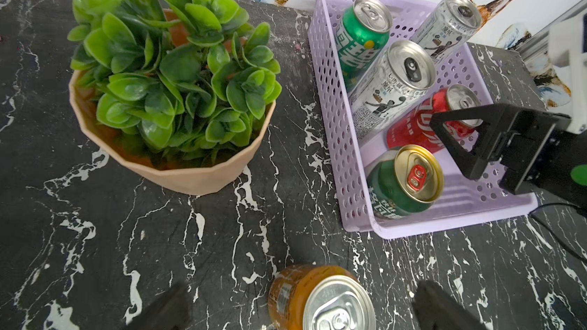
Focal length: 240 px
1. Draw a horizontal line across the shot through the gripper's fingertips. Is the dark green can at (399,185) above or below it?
The dark green can at (399,185) appears above the gripper's fingertips in the shot.
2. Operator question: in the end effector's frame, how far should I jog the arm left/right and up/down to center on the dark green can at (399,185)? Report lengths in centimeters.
It's 8 centimeters right and 3 centimeters down in the gripper's frame.
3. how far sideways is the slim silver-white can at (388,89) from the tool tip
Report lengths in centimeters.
From here, 8 centimeters right.
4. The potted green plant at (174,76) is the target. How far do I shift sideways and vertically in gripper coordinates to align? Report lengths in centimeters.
You'd move 8 centimeters left and 7 centimeters up.
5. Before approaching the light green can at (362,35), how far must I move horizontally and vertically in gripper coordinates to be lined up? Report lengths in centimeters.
Move 7 centimeters right and 9 centimeters up.
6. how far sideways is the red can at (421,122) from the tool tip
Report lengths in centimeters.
From here, 15 centimeters right.
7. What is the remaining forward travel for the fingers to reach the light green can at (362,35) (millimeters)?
253 millimeters ahead.
